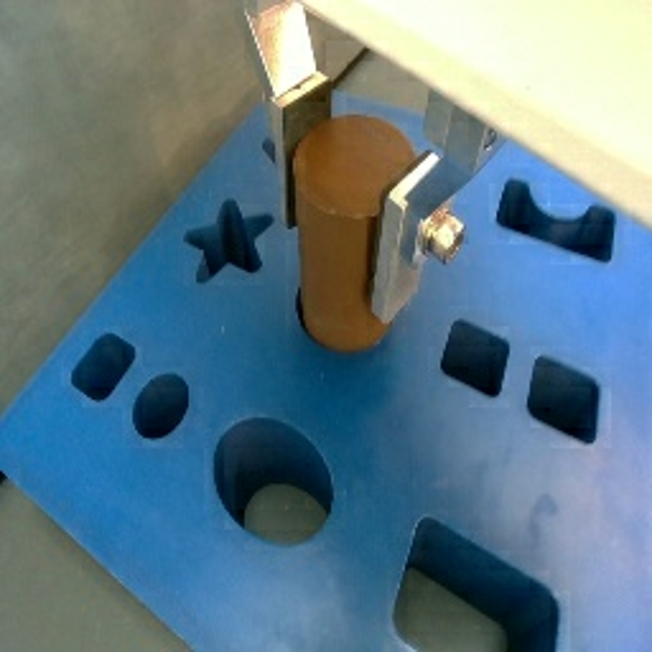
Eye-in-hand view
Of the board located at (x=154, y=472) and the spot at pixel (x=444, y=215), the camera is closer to the spot at pixel (x=444, y=215).
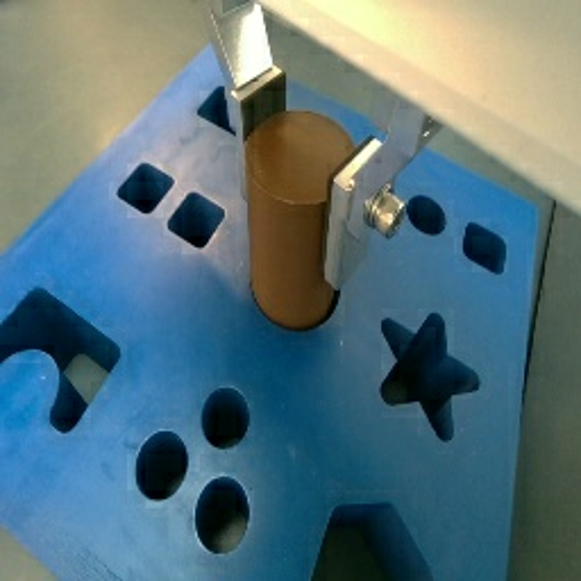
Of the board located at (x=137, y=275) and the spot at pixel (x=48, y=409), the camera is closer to the spot at pixel (x=48, y=409).
